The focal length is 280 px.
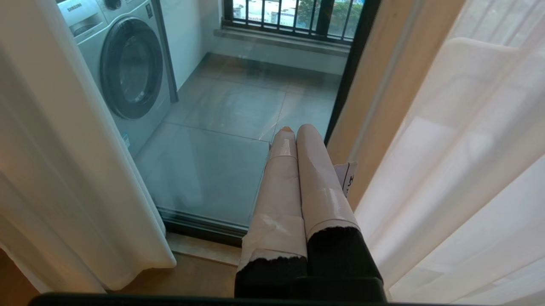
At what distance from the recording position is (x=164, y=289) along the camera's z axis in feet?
3.681

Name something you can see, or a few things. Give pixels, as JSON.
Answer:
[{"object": "stone threshold", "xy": [200, 250]}, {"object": "washing machine", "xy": [124, 72]}]
